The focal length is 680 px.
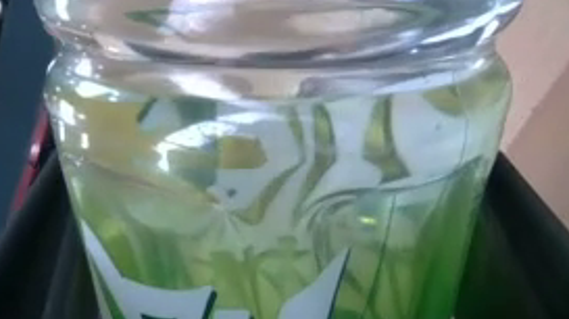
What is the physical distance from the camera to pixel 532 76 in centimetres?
45.3

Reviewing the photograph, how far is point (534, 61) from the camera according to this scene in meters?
0.449

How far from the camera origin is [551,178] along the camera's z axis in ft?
1.350

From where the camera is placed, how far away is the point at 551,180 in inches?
16.17
